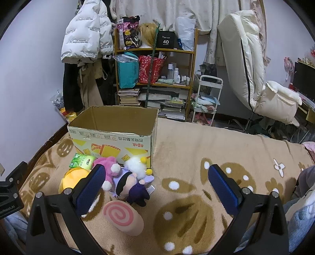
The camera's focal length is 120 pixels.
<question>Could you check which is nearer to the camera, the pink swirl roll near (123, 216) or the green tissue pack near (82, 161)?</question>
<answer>the pink swirl roll</answer>
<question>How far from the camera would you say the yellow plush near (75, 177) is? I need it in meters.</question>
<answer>0.213 m</answer>
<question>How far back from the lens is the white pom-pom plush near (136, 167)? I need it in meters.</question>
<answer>0.271 m</answer>
